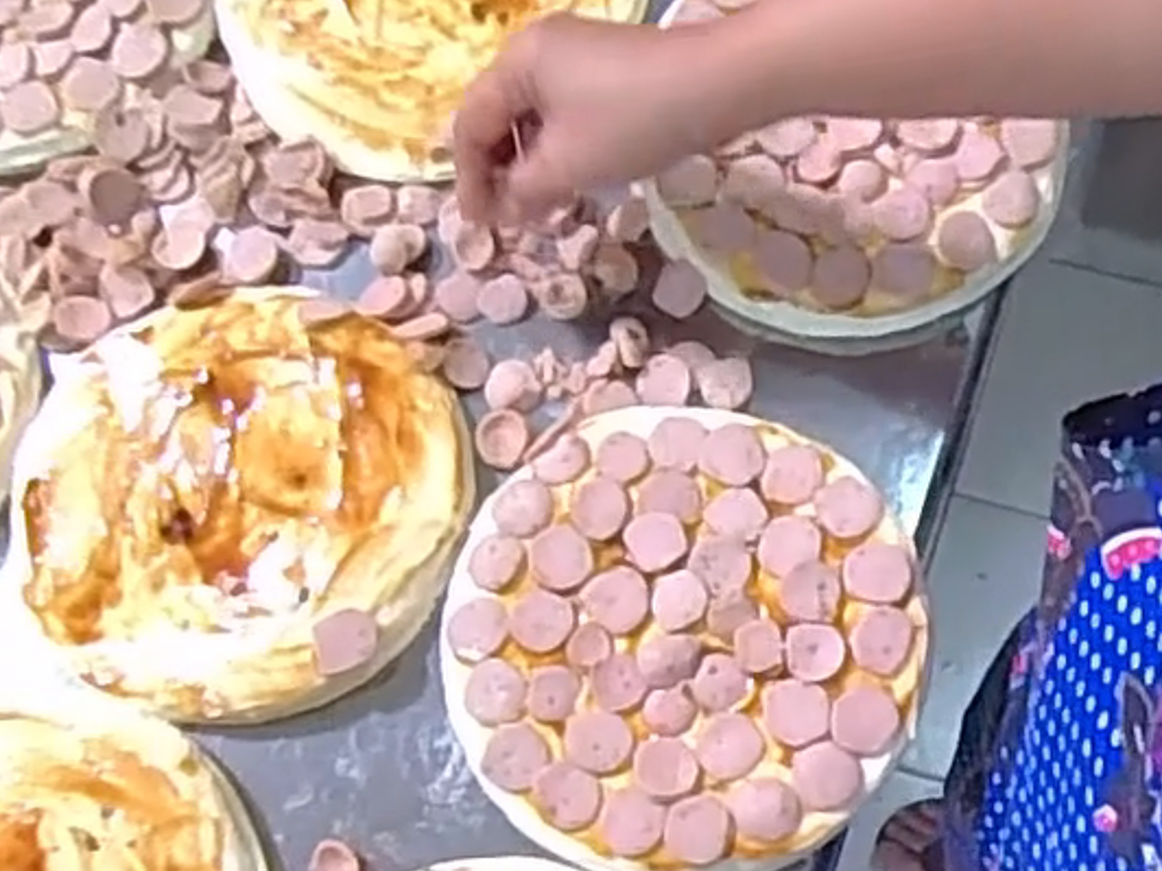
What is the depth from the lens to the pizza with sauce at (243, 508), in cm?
56.8
